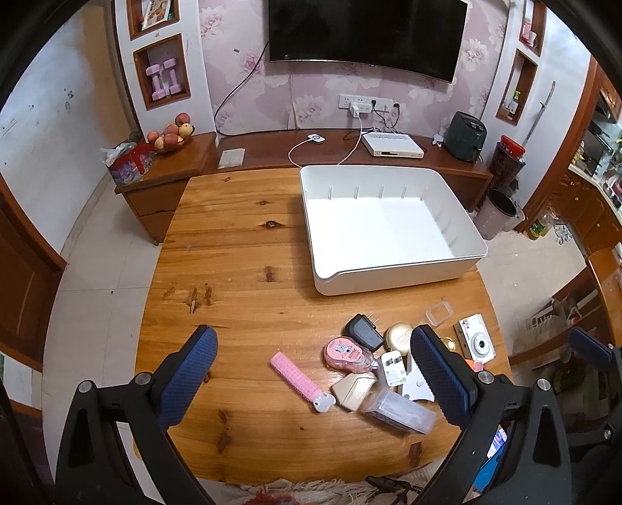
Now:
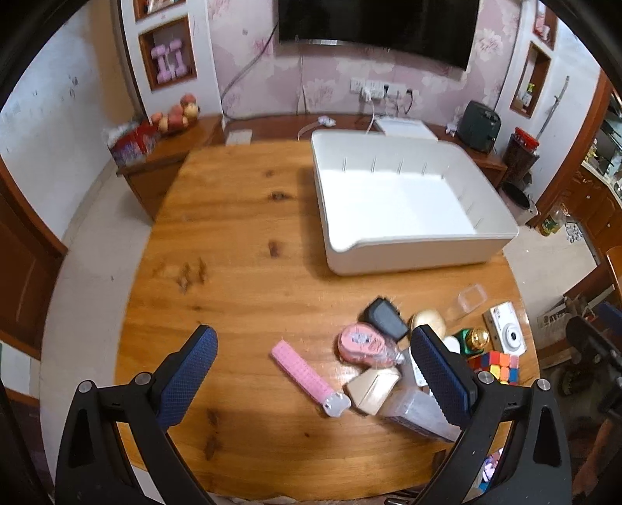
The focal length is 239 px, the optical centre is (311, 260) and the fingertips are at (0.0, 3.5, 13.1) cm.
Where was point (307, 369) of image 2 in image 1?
[300, 374]
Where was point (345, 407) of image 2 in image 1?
[330, 404]
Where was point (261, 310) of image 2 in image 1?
[261, 327]
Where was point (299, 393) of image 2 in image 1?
[293, 394]
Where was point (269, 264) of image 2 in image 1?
[265, 287]
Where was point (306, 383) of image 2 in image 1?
[299, 385]
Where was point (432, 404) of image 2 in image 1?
[406, 403]
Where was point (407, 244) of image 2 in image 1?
[381, 271]
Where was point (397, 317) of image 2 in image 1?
[373, 331]
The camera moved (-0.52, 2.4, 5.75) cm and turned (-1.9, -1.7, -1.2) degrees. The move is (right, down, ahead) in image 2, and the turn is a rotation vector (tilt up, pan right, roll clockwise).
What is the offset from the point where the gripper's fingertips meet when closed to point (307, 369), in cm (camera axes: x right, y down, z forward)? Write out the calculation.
Match in image 1: (300, 374)
Lens distortion: small
With the camera's turn undone = (300, 374) rotated by (1.9, 1.7, 1.2) degrees = (305, 364)
Disparity in y = 364 − 369 = -5 px, too small to triangulate
Depth ≈ 23.0 cm
Right of the camera ≈ -0.4 cm
Down from the camera ≈ 11.3 cm
Offset = (right, down, depth) − fingertips = (-0.4, 11.3, 23.0) − (0.0, 3.5, 13.1) = (-0.4, 7.8, 9.9) cm
Would the fingertips close on that exact spot? no
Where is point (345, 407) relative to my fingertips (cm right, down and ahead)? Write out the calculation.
Match in image 1: (330, 404)
Lens distortion: too large to triangulate
Depth ≈ 20.2 cm
Right of the camera ≈ 3.3 cm
Down from the camera ≈ 14.6 cm
Offset = (right, down, depth) − fingertips = (3.3, 14.6, 20.2) − (0.0, 3.5, 13.1) = (3.3, 11.1, 7.1) cm
Would the fingertips close on that exact spot? no
